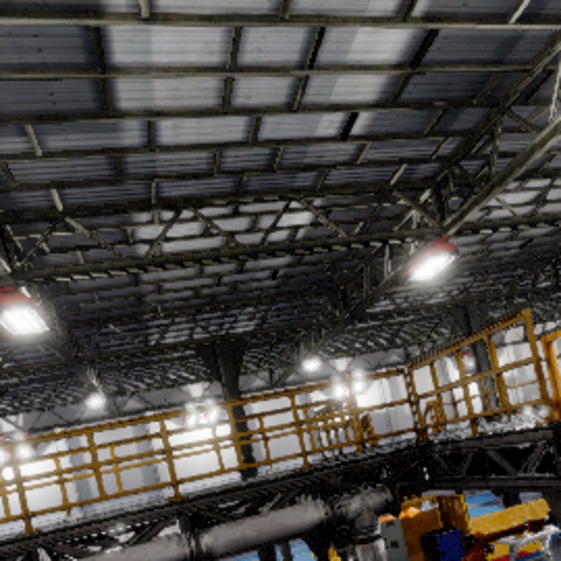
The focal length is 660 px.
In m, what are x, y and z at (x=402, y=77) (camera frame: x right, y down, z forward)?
(1.74, -2.67, 9.68)

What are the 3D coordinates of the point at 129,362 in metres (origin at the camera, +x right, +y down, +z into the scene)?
(-5.44, 3.29, 26.38)

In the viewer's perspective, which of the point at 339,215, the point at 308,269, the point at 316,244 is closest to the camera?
the point at 316,244

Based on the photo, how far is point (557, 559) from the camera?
13329 mm

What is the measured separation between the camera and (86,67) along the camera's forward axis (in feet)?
28.2

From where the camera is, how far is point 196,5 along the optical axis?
25.6 feet

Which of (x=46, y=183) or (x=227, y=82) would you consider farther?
(x=46, y=183)

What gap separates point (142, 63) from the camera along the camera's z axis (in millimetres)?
8647

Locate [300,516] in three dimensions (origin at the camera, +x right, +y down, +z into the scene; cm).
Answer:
(28, 352, 959)

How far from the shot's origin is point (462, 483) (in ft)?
31.0

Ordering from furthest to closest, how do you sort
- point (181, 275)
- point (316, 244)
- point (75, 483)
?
1. point (75, 483)
2. point (181, 275)
3. point (316, 244)

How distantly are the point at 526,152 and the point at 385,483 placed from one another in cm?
550

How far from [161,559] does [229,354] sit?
33.7 feet

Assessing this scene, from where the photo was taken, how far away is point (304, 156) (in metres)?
11.6

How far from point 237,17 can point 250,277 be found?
1032 centimetres

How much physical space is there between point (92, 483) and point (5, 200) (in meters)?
23.6

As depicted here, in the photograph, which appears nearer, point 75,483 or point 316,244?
point 316,244

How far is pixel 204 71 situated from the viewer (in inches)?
348

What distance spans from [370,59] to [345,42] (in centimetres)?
54

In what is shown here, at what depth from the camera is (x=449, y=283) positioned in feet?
76.1

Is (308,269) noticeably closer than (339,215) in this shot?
No

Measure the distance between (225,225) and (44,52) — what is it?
6089 millimetres

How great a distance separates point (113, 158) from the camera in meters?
10.7
